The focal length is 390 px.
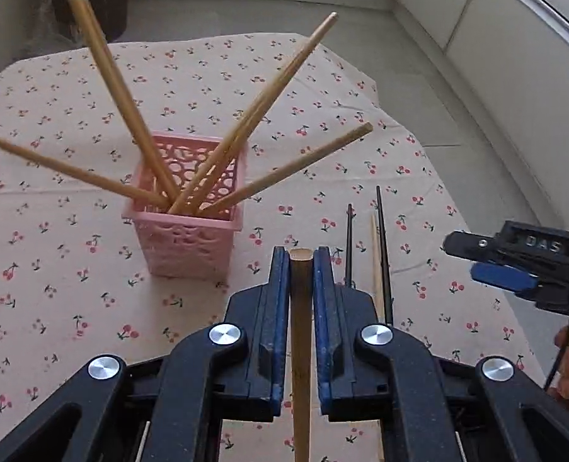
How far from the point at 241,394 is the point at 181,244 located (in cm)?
20.6

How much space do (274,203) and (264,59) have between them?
0.239 metres

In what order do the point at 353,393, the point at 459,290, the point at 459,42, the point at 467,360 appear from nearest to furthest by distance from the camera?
the point at 353,393
the point at 467,360
the point at 459,290
the point at 459,42

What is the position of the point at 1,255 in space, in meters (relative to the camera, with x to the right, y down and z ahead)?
(-0.261, 0.035, 0.290)

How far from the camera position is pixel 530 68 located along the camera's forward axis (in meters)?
0.692

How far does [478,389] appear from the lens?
6.6cm

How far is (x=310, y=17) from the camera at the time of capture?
111.4 centimetres

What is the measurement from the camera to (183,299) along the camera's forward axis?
31.1 cm

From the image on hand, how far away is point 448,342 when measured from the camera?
32.7cm

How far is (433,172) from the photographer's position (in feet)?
1.469

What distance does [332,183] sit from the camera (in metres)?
0.405

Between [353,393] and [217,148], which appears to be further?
[217,148]

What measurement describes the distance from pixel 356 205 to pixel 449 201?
0.397 ft

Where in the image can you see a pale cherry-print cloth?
(7, 257)

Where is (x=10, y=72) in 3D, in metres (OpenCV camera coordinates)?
(-0.395, -0.202, 0.414)

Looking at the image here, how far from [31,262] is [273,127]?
0.958ft

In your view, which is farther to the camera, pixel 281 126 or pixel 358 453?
pixel 281 126

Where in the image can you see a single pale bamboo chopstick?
(302, 377)

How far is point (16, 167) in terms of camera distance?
13.35 inches
